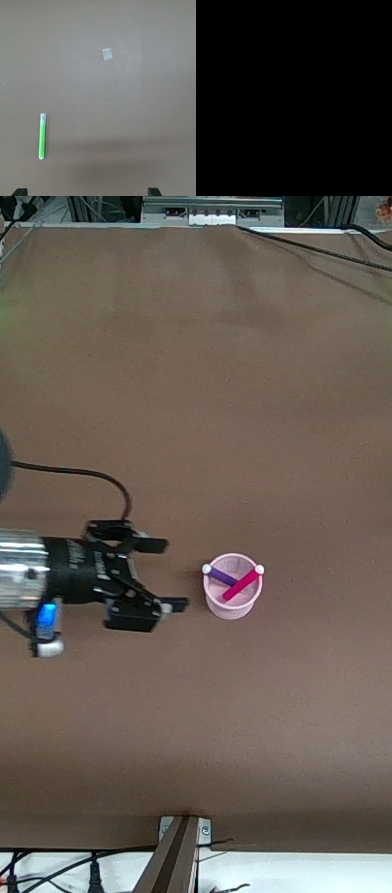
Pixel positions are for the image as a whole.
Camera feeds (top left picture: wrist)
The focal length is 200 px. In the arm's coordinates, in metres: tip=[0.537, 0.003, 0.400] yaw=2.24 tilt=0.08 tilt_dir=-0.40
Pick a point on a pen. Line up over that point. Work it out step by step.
Pen: at (42, 137)
Going straight down, the gripper lands at: (108, 118)
Error right in the image ≈ -0.188 m
Error up in the image ≈ -0.050 m
Image right, in the arm's axes = (cos(yaw), sin(yaw)) = (cos(2.24), sin(2.24)) = (-0.620, 0.784)
Image up, in the arm's axes = (-sin(yaw), cos(yaw)) = (-0.784, -0.620)
Move = error right × image right + error up × image up = -0.188 × (-0.620, 0.784) + (-0.050) × (-0.784, -0.620) = (0.156, -0.116) m
Target = tip + move = (0.537, 0.003) + (0.156, -0.116) = (0.693, -0.113) m
Length of the move = √(0.156² + (-0.116)²) = 0.194 m
Lined up before moving (within 0.02 m)? 0.194 ≥ 0.02, so no
